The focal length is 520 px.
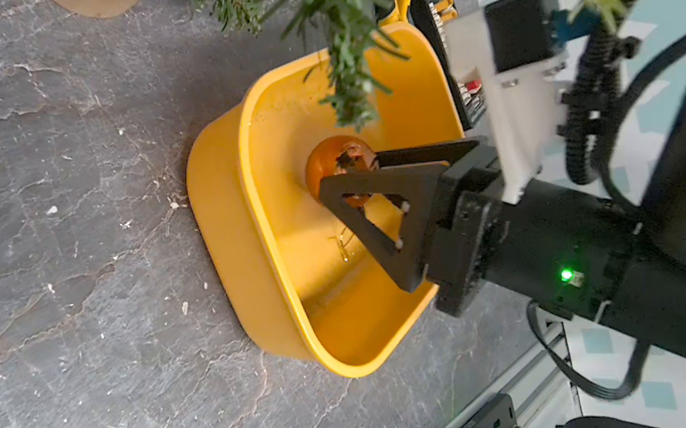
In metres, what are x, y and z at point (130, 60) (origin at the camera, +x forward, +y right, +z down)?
(0.285, -0.125, -0.084)

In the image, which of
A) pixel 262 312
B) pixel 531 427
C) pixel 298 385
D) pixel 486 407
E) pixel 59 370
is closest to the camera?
pixel 59 370

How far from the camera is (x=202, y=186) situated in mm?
284

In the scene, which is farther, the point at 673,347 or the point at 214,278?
the point at 214,278

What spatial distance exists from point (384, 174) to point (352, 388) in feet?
0.560

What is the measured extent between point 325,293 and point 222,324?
0.325ft

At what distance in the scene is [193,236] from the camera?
0.296 m

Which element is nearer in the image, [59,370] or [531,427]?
[59,370]

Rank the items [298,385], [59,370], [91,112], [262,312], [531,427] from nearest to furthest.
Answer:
1. [59,370]
2. [91,112]
3. [262,312]
4. [298,385]
5. [531,427]

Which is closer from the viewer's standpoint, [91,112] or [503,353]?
[91,112]

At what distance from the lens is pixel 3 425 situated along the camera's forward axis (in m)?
0.191

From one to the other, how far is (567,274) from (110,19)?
27.0cm

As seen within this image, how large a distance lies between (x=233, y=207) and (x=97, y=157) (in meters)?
0.077

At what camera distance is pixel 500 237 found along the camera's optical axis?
0.940 feet

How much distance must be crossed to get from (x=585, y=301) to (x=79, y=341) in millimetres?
242

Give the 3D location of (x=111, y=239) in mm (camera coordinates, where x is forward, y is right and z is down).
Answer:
(251, -121, 12)

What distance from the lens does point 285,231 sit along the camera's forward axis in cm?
36.3

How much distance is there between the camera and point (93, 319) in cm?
23.4

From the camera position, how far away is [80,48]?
0.258 metres

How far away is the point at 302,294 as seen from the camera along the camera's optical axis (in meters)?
0.363

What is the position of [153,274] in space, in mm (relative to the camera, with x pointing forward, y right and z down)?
(268, -104, 31)

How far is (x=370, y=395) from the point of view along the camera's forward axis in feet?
1.349

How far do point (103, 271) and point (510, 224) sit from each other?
20.6 cm
